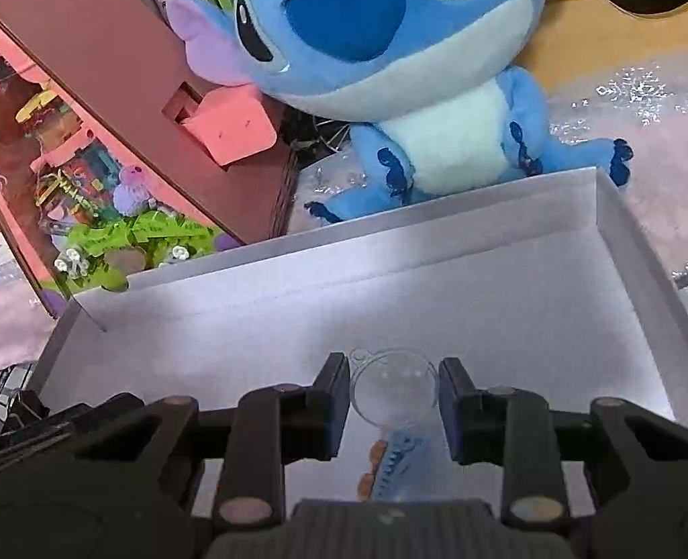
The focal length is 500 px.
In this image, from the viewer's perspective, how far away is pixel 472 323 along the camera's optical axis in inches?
7.68

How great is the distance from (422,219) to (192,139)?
129 mm

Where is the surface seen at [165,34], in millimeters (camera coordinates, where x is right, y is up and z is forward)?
(-110, 142, 259)

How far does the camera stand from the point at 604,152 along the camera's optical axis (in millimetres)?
198

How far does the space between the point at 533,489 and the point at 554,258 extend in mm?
160

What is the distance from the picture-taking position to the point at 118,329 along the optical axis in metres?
0.280

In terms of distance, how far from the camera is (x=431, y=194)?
9.01 inches

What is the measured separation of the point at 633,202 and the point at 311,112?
0.162m

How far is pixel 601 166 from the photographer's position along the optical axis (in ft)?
0.638

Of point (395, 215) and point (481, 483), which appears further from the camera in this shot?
point (395, 215)

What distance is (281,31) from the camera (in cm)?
18.0

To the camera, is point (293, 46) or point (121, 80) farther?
point (121, 80)

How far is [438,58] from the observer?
17.7 cm

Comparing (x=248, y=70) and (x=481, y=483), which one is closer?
(x=481, y=483)

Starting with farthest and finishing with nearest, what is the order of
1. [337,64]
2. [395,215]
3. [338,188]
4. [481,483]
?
[338,188]
[395,215]
[337,64]
[481,483]

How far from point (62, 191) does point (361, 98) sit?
0.198 m

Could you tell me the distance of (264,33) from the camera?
0.186 meters

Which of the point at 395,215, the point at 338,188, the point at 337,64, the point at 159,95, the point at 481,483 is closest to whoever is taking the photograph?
the point at 481,483

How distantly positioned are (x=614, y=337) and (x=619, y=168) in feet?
0.264

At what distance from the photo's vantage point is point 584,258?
0.196m

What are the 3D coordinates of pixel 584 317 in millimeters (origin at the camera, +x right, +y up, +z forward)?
(92, -16, 177)

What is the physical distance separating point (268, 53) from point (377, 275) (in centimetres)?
11.1

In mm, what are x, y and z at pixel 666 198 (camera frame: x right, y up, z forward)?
(156, 38, 204)
